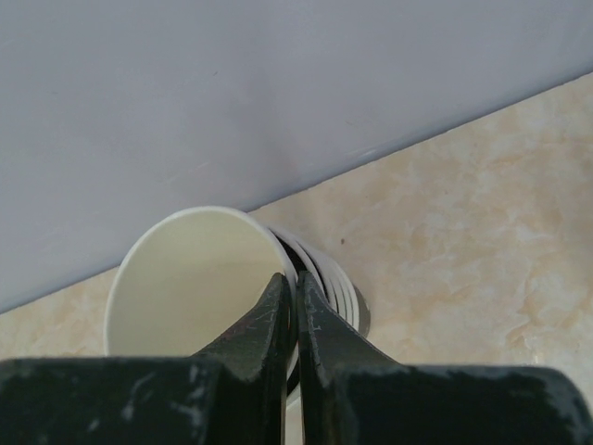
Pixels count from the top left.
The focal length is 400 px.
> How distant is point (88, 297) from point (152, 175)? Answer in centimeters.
approximately 19.9 cm
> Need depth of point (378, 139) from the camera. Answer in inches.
approximately 13.5 in
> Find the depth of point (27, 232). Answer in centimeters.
approximately 31.6 cm
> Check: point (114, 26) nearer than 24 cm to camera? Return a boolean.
true
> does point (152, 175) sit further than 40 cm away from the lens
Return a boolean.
false
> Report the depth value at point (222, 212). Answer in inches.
approximately 6.4 in
